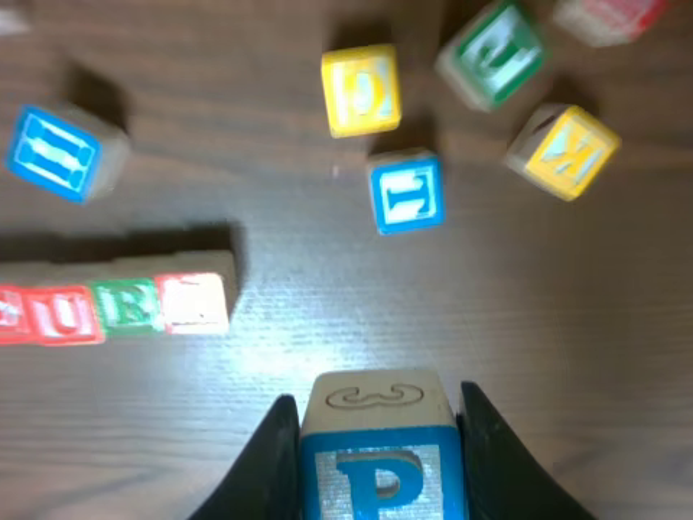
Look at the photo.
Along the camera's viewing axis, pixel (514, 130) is 22.9 cm out.
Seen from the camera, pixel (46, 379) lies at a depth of 27.0 cm.
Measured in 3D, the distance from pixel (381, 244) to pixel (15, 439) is 24.7 cm.
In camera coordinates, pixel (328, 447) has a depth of 8.4 cm.
